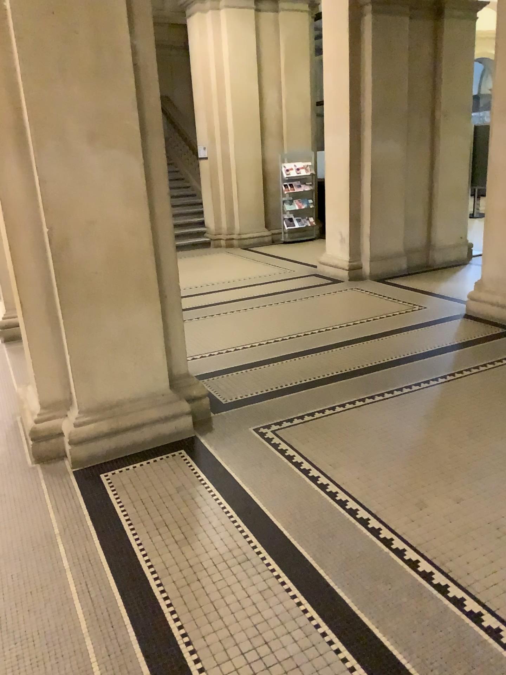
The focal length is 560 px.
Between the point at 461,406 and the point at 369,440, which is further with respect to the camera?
the point at 461,406

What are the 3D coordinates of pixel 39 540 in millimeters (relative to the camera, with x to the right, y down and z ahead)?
(-949, 940, 2500)

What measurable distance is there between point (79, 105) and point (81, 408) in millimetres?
1618

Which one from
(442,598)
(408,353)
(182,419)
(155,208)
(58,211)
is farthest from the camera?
(408,353)

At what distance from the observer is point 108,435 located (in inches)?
124

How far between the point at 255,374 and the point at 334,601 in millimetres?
2285

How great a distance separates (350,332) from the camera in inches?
196

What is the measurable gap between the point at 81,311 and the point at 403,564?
1989 millimetres

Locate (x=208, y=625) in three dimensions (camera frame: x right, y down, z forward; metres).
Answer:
(-0.15, 1.04, 1.98)

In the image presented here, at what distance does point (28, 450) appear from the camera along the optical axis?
10.6 ft

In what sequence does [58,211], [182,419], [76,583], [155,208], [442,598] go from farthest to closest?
1. [182,419]
2. [155,208]
3. [58,211]
4. [76,583]
5. [442,598]

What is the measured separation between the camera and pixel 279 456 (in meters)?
3.07

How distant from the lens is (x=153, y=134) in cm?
300

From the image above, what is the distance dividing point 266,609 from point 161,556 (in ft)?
1.74

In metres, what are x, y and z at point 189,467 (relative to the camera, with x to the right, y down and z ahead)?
(-0.34, 0.74, 3.04)

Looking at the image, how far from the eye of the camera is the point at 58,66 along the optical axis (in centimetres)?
266

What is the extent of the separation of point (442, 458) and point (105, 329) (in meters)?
1.94

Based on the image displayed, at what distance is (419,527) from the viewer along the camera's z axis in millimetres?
2420

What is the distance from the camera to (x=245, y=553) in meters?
2.33

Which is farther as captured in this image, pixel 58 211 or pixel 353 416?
pixel 353 416

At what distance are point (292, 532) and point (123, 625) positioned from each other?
31.0 inches

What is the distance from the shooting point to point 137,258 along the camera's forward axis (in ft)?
10.1

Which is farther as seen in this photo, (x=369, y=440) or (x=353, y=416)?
(x=353, y=416)
